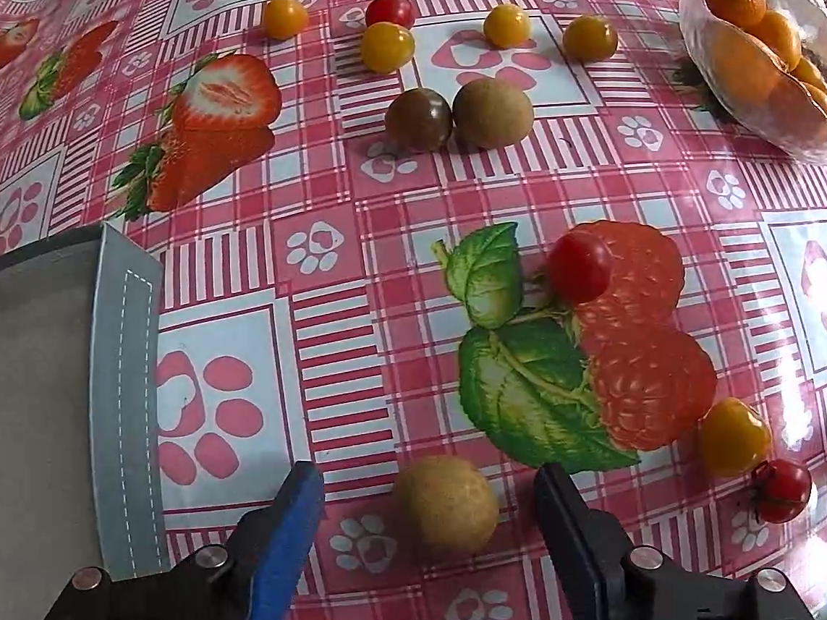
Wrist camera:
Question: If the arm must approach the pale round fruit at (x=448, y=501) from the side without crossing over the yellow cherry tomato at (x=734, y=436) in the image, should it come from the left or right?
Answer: Left

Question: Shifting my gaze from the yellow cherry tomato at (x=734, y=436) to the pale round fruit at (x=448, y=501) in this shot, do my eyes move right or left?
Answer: Left

